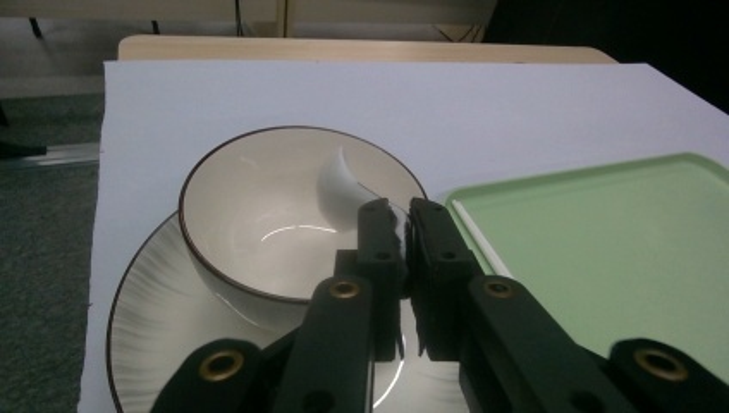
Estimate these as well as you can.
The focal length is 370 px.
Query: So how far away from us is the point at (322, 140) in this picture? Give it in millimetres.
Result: About 218 mm.
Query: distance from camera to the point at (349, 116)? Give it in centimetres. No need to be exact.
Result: About 36 cm.
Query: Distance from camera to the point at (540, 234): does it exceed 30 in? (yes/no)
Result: No.
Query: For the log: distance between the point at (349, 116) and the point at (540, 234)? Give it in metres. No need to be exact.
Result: About 0.20 m.
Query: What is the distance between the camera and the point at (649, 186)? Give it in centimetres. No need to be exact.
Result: About 37 cm.
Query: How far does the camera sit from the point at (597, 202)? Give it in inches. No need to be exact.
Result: About 13 in.
